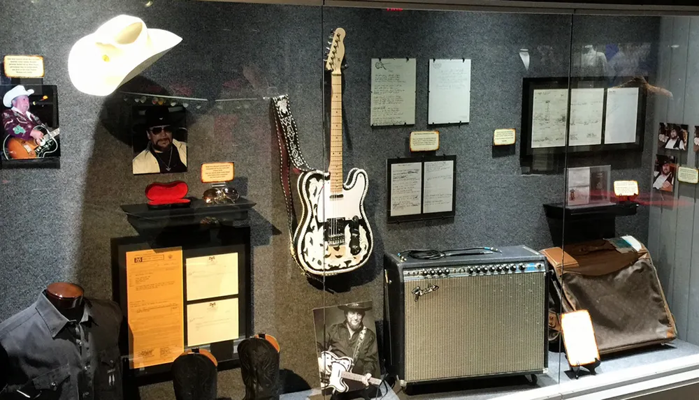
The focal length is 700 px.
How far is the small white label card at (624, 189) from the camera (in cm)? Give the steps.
Edge pixels: (613, 188), (638, 188)
True size ≈ 10.2 cm
Apparent size = 638 - 613 = 25 px
Depth = focal length · true size / apparent size = 700 · 10.2 / 25 = 285.6 cm
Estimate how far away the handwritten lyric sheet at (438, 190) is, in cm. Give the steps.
Edge pixels: (438, 160), (438, 212)
True size ≈ 18.9 cm
Apparent size = 212 - 160 = 52 px
Depth = focal length · true size / apparent size = 700 · 18.9 / 52 = 254.4 cm
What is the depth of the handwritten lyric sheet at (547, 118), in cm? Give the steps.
Edge pixels: (550, 88), (547, 147)
True size ≈ 22.3 cm
Apparent size = √((550 - 547)² + (147 - 88)²) = 59 px
Depth = focal length · true size / apparent size = 700 · 22.3 / 59 = 264.6 cm
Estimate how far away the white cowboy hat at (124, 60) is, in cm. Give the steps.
Edge pixels: (79, 91), (163, 29)
True size ≈ 30.0 cm
Apparent size = √((163 - 79)² + (91 - 29)²) = 104 px
Depth = focal length · true size / apparent size = 700 · 30.0 / 104 = 201.9 cm
